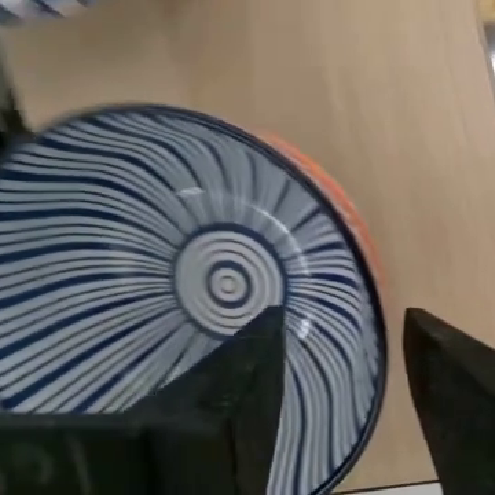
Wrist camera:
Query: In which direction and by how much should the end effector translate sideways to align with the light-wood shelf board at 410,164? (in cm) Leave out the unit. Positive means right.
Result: +3.3
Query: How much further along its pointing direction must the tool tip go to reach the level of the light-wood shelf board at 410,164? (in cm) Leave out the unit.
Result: 8.5
